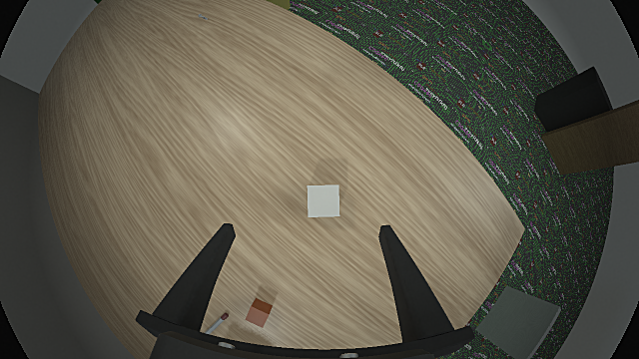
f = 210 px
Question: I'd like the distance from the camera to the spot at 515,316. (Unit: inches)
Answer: 28.7 in

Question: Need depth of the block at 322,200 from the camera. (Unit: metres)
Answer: 0.227 m

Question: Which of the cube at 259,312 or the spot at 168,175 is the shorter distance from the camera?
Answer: the cube at 259,312

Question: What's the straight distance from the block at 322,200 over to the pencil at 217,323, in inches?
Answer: 9.5 in

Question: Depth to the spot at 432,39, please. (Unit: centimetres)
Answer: 113.3 cm

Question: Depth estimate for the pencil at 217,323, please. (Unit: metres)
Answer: 0.233 m

